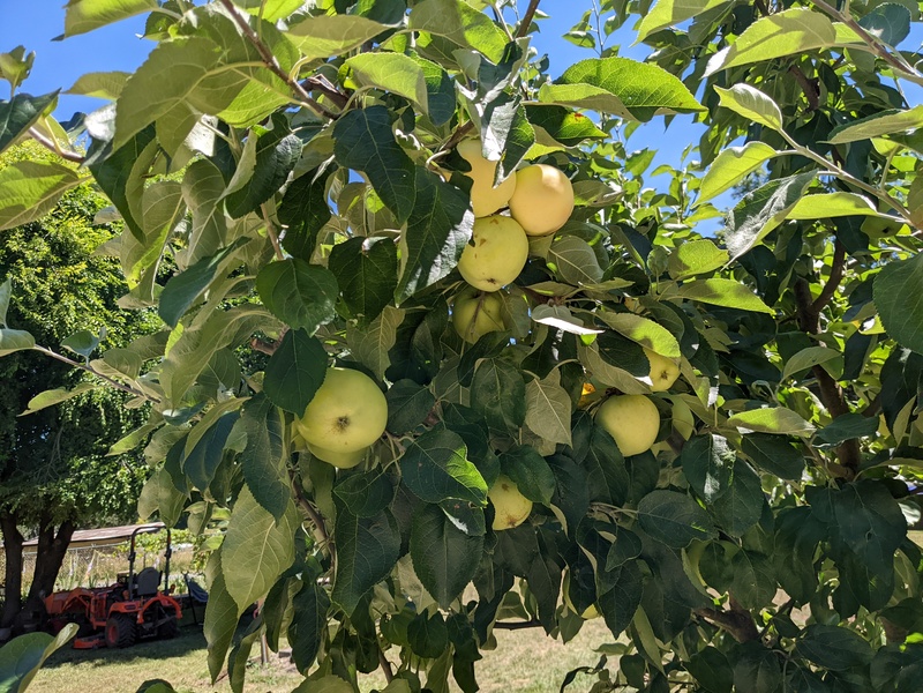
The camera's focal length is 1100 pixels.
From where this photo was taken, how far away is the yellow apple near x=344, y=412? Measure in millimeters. That's 800mm.
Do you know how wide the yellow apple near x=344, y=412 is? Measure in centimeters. I'd say 6.6cm.
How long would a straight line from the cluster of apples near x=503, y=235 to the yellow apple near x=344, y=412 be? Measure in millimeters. Straight line: 181mm.
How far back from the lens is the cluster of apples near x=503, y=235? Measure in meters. The camera is 0.838m from the cluster of apples near x=503, y=235.
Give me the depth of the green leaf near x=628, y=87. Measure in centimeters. Depth: 77.2cm.
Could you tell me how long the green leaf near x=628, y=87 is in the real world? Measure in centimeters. It comes to about 11.4cm.
